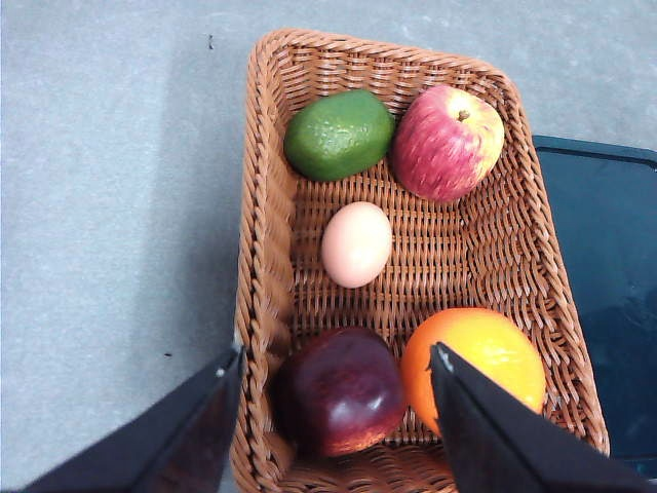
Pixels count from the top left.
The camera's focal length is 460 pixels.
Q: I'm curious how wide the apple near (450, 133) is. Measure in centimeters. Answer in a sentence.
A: The apple near (450, 133) is approximately 6.6 cm in width.
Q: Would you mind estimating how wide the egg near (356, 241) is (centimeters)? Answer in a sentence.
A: The span of the egg near (356, 241) from edge to edge is 4.3 cm.
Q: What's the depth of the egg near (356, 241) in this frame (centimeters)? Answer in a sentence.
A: The egg near (356, 241) appears at a camera distance of 28.4 cm.
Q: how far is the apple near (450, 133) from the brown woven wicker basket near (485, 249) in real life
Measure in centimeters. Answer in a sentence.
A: A string stretched from the brown woven wicker basket near (485, 249) to the apple near (450, 133) would measure 8.9 cm.
